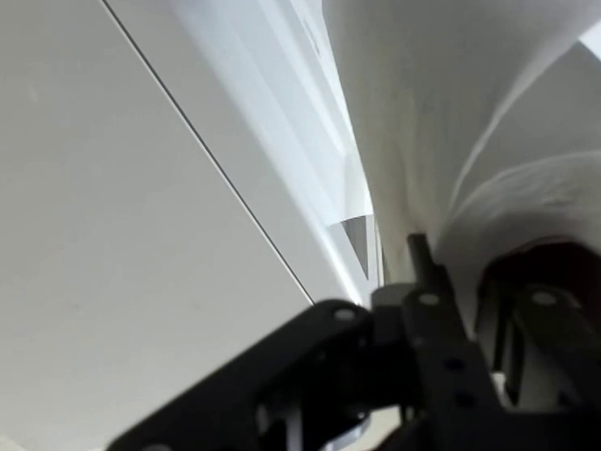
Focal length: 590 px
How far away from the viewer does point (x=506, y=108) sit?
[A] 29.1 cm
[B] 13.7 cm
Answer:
[B]
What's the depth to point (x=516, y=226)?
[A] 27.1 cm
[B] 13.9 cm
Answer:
[B]
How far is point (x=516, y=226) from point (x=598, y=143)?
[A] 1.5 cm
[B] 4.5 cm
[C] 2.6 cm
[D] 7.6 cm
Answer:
[C]
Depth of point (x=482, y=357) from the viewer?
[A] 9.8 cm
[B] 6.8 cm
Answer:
[A]
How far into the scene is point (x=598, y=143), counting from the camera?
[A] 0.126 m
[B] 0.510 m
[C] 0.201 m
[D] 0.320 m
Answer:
[A]
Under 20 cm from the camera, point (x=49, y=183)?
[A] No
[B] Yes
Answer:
[A]
